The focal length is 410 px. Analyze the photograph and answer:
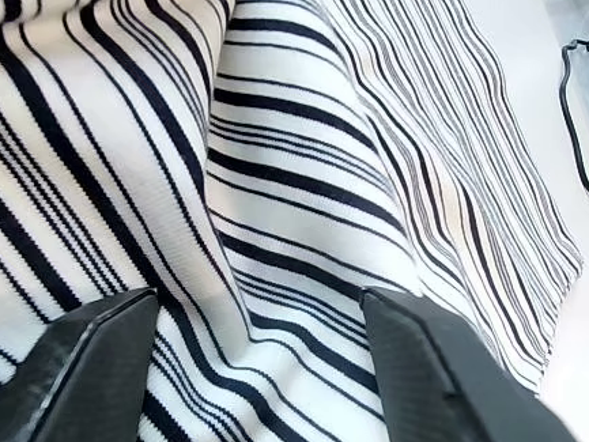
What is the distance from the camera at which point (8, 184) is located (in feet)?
0.258

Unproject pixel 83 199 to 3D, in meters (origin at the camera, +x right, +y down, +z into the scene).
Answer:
(-0.045, -0.005, 0.087)

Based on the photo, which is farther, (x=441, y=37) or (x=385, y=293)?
(x=441, y=37)

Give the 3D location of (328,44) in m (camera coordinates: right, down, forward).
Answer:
(0.010, -0.052, 0.131)

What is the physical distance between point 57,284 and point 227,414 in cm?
4.6

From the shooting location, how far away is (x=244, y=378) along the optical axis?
94 millimetres

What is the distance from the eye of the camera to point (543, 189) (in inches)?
10.00

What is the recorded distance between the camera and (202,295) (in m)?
0.095

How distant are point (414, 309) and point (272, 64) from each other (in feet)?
0.270

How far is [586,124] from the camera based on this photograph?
0.369 m

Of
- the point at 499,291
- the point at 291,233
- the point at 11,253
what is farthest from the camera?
the point at 499,291

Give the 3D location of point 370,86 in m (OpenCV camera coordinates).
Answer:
(0.030, -0.052, 0.174)

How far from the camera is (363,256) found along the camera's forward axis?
11.0 centimetres

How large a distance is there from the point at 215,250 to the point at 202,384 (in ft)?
0.104

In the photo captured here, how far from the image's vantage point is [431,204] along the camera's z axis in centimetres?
16.7

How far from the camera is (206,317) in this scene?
3.75 inches

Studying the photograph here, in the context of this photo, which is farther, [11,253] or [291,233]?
[291,233]

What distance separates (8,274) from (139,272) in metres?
0.026

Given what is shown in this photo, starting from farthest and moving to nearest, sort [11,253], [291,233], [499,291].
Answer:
[499,291], [291,233], [11,253]

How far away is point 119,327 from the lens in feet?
0.239

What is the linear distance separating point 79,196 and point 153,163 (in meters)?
0.017

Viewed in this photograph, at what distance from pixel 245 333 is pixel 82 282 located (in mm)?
39
